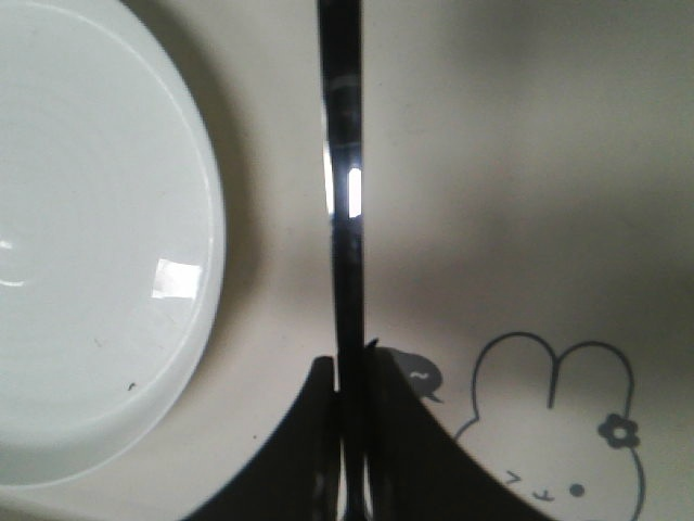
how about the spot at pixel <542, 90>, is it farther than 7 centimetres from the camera Yep.
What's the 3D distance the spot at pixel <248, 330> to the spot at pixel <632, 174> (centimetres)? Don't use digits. Thirteen centimetres.
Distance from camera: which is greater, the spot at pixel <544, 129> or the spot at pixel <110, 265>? The spot at pixel <110, 265>.
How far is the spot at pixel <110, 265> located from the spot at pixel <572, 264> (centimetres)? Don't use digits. Sixteen centimetres.
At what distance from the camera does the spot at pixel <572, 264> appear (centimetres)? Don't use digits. Seventeen centimetres.
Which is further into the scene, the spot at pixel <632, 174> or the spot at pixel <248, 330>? The spot at pixel <248, 330>.
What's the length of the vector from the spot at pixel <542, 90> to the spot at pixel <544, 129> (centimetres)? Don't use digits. One centimetre.
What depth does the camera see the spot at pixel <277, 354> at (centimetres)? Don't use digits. Nineteen centimetres.
